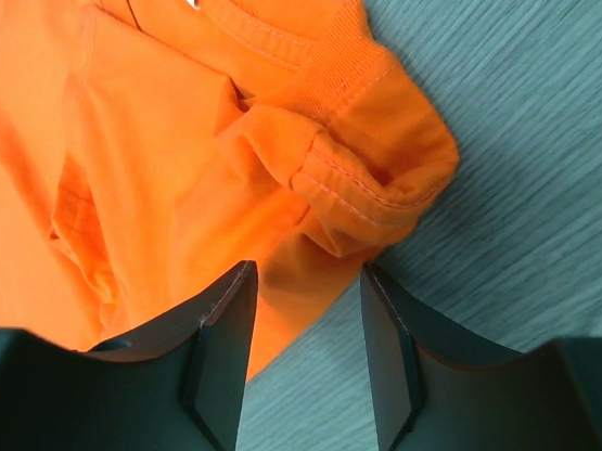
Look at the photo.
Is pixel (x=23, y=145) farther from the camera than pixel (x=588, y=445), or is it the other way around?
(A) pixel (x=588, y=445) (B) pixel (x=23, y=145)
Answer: B
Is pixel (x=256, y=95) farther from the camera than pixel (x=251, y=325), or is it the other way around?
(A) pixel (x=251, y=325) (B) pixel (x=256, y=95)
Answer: B
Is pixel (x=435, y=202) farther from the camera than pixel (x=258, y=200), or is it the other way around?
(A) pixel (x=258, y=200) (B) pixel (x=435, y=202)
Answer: A
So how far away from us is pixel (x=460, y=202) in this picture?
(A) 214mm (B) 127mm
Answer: B
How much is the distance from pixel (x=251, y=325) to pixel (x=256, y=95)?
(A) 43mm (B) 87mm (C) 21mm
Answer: B
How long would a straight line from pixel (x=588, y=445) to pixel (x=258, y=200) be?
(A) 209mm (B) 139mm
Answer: B
